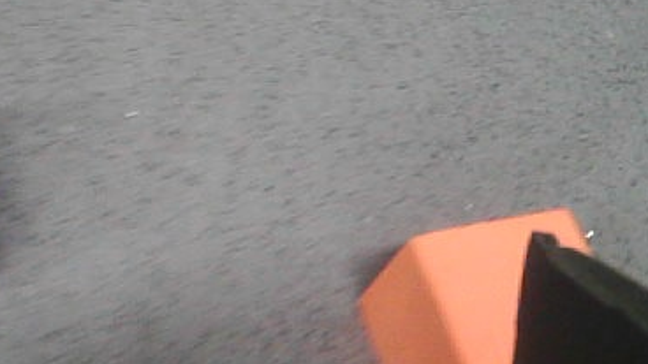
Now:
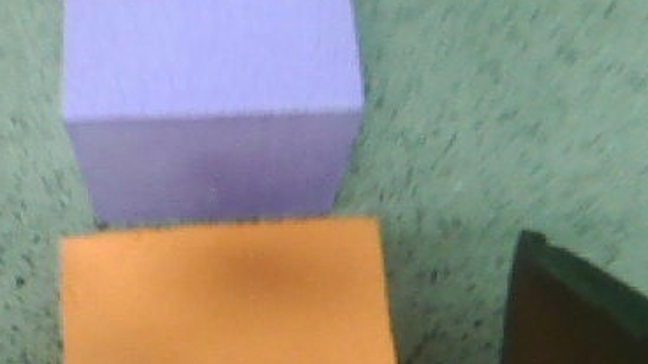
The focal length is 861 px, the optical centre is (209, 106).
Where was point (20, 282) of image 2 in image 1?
out of view
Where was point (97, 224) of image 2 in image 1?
out of view
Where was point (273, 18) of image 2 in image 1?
out of view
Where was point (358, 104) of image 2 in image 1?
out of view
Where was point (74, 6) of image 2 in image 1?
out of view
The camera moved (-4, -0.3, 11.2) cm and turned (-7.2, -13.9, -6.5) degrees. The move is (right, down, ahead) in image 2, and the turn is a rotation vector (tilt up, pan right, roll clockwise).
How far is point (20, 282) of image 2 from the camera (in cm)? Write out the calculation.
In image 1: out of view, so can't triangulate
Depth by eye ≈ 21.6 cm
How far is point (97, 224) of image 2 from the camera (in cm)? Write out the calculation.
In image 1: out of view, so can't triangulate
Depth by eye ≈ 22.3 cm
